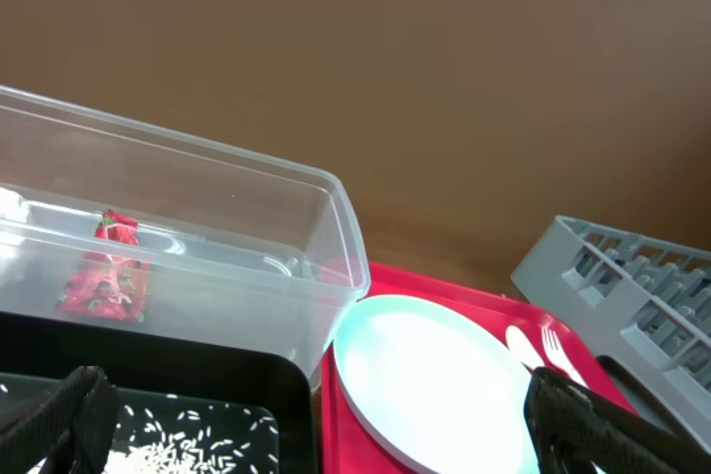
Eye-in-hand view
Measured only along the gripper's pointing direction, how far away from the fingertips is the red snack wrapper at (105, 285) in inches? Approx. 5.2 inches.
How far is it, along the gripper's heading, from the fingertips to the white fork at (553, 350) in inches? 10.8 inches along the approach axis.
How far should the hand move laterally to line up with the white fork at (553, 350) in inches? About 9.4 inches to the right, I think.
Is the red snack wrapper at (105, 285) left or right of the robot hand? Should be left.
